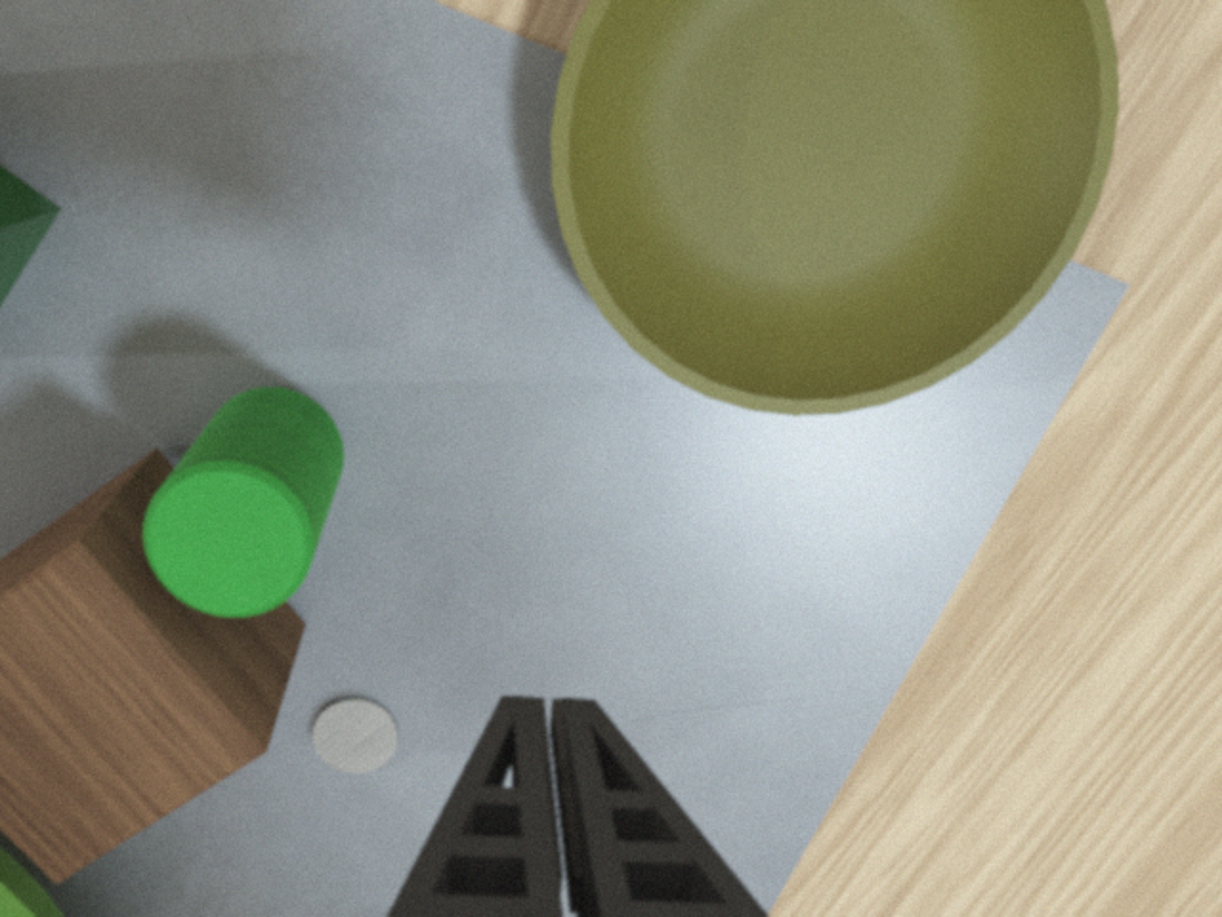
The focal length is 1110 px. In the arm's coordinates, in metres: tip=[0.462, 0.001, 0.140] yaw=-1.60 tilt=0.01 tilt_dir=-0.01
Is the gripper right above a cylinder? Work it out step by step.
Cylinder: at (247, 505)
Spot straight below the gripper: (513, 407)
Gap right in the picture ≈ -0.044 m
Gap up in the picture ≈ -0.004 m
Picture right, in the arm's axes = (cos(yaw), sin(yaw)) = (cos(-1.60), sin(-1.60)) = (-0.029, -1.000)
Picture up, in the arm's axes = (-sin(yaw), cos(yaw)) = (1.000, -0.029)
Move = gap right × picture right + gap up × picture up = -0.044 × (-0.029, -1.000) + (-0.004) × (1.000, -0.029) = (-0.003, 0.044) m
New position = tip + move = (0.462, 0.001) + (-0.003, 0.044) = (0.459, 0.045) m
Length of the move = √((-0.003)² + 0.044²) = 0.044 m
Lined up (within 0.02 m)? 0.044 ≥ 0.02, so no
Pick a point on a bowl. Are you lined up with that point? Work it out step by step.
Bowl: at (829, 184)
Spot straight below the gripper: (513, 407)
Gap right in the picture ≈ 0.055 m
Gap up in the picture ≈ 0.046 m
Picture right, in the arm's axes = (cos(yaw), sin(yaw)) = (cos(-1.60), sin(-1.60)) = (-0.029, -1.000)
Picture up, in the arm's axes = (-sin(yaw), cos(yaw)) = (1.000, -0.029)
Move = gap right × picture right + gap up × picture up = 0.055 × (-0.029, -1.000) + 0.046 × (1.000, -0.029) = (0.044, -0.056) m
New position = tip + move = (0.462, 0.001) + (0.044, -0.056) = (0.506, -0.055) m
Length of the move = √(0.044² + (-0.056)²) = 0.071 m
Lined up (within 0.02 m)? 0.071 ≥ 0.02, so no
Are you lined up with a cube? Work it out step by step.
Cube: at (88, 684)
Spot straight below the gripper: (513, 407)
Gap right in the picture ≈ -0.070 m
Gap up in the picture ≈ -0.037 m
Picture right, in the arm's axes = (cos(yaw), sin(yaw)) = (cos(-1.60), sin(-1.60)) = (-0.029, -1.000)
Picture up, in the arm's axes = (-sin(yaw), cos(yaw)) = (1.000, -0.029)
Move = gap right × picture right + gap up × picture up = -0.070 × (-0.029, -1.000) + (-0.037) × (1.000, -0.029) = (-0.035, 0.071) m
New position = tip + move = (0.462, 0.001) + (-0.035, 0.071) = (0.427, 0.072) m
Length of the move = √((-0.035)² + 0.071²) = 0.079 m
Lined up (within 0.02 m)? 0.079 ≥ 0.02, so no
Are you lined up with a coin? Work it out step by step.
Coin: at (356, 734)
Spot straight below the gripper: (513, 407)
Gap right in the picture ≈ -0.030 m
Gap up in the picture ≈ -0.075 m
Picture right, in the arm's axes = (cos(yaw), sin(yaw)) = (cos(-1.60), sin(-1.60)) = (-0.029, -1.000)
Picture up, in the arm's axes = (-sin(yaw), cos(yaw)) = (1.000, -0.029)
Move = gap right × picture right + gap up × picture up = -0.030 × (-0.029, -1.000) + (-0.075) × (1.000, -0.029) = (-0.074, 0.032) m
New position = tip + move = (0.462, 0.001) + (-0.074, 0.032) = (0.388, 0.033) m
Length of the move = √((-0.074)² + 0.032²) = 0.081 m
Lined up (within 0.02 m)? 0.081 ≥ 0.02, so no
